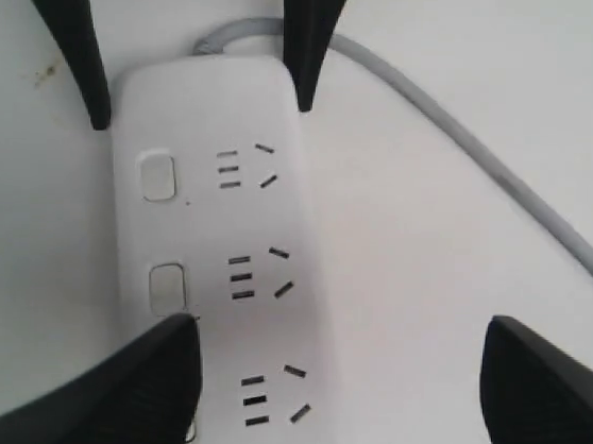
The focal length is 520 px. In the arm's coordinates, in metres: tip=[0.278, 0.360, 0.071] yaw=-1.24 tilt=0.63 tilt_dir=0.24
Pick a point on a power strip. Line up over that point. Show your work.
Power strip: at (216, 239)
Where the gripper would land: (323, 381)
Error right in the picture ~ -0.039 m
Error up in the picture ~ 0.049 m
Picture right, in the arm's axes = (cos(yaw), sin(yaw)) = (cos(-1.24), sin(-1.24)) = (0.325, -0.946)
Picture up, in the arm's axes = (-sin(yaw), cos(yaw)) = (0.946, 0.325)
Move = error right * picture right + error up * picture up = -0.039 * (0.325, -0.946) + 0.049 * (0.946, 0.325) = (0.034, 0.053) m
Goal = tip + move = (0.278, 0.360) + (0.034, 0.053) = (0.312, 0.413) m
Distance to move = sqrt(0.034**2 + 0.053**2) = 0.063 m
Lined up before the move (within 0.02 m)? 0.063 >= 0.02, so no
